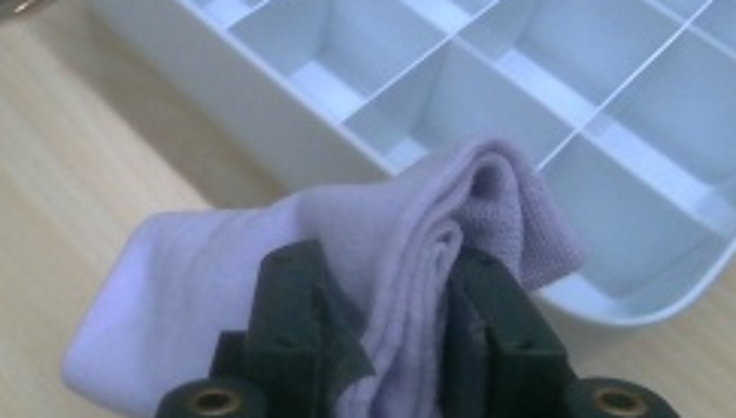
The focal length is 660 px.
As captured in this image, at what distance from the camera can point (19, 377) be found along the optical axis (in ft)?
0.777

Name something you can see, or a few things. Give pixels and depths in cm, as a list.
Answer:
- folded lilac knit sock [401, 252]: 8.8 cm

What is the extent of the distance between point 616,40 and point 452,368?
10.34 inches

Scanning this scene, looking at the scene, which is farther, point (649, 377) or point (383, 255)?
point (649, 377)

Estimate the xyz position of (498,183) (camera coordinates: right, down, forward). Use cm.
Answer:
(1.9, -0.4, 9.9)

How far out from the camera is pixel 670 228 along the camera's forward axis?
0.243 meters

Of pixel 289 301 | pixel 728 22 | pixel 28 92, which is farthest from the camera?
pixel 728 22

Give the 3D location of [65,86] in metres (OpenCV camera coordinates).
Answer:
(-0.142, -0.057, 0.301)

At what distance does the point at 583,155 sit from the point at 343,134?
3.88 inches

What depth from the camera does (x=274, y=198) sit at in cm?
28.6

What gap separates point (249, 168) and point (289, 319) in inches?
8.76

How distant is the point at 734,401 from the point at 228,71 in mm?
235

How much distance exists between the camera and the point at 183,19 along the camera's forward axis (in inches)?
9.23

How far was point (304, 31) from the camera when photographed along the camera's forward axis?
0.299 m

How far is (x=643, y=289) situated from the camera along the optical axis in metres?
0.259

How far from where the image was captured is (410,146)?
0.304 m

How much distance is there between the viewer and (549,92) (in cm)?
33.0

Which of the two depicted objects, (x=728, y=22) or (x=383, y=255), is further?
(x=728, y=22)
